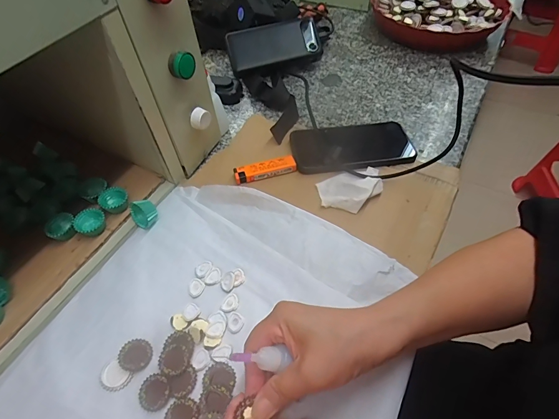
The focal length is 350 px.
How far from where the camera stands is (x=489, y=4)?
0.641 meters

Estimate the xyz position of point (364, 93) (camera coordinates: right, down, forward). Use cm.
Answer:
(13.9, -19.0, 57.4)

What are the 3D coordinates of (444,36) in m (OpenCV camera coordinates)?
(0.280, -0.294, 0.594)

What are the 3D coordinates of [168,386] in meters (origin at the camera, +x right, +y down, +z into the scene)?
(-0.097, 0.154, 0.304)

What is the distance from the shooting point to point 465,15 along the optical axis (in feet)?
2.046

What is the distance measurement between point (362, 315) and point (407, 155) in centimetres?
29.1

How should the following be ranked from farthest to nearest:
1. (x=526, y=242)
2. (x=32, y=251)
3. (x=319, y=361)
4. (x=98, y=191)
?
(x=98, y=191) → (x=32, y=251) → (x=526, y=242) → (x=319, y=361)

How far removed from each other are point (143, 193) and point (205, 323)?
0.195m

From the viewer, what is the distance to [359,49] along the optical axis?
655 millimetres

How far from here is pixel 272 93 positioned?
1.823ft

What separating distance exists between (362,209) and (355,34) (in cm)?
45.0

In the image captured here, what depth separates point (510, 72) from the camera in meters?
1.855

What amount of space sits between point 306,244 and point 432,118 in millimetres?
308

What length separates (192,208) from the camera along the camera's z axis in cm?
41.9

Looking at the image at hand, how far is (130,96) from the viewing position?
1.145 ft

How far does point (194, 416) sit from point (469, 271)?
0.257 meters

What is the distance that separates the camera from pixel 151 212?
40.2cm

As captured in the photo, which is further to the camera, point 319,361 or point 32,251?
point 32,251

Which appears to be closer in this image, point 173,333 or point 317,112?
point 173,333

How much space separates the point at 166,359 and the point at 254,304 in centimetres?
9.2

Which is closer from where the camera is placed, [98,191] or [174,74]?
[174,74]

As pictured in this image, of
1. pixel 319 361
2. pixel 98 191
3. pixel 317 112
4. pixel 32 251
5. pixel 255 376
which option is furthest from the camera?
pixel 317 112

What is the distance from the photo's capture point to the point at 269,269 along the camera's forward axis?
36.6cm
